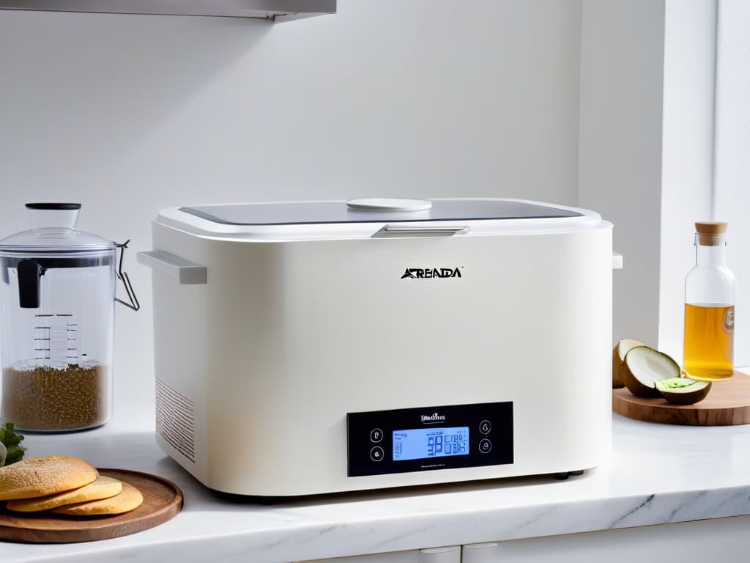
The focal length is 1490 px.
The bread proofer @ (379,341) sits 4.2 feet from the camera.
The glass lid panel @ (371,215) sits 4.4 feet from the camera.
The spot at (522,399) sits 4.4 feet from the camera.
The flatbread @ (69,496) sits 4.1 feet from the camera.
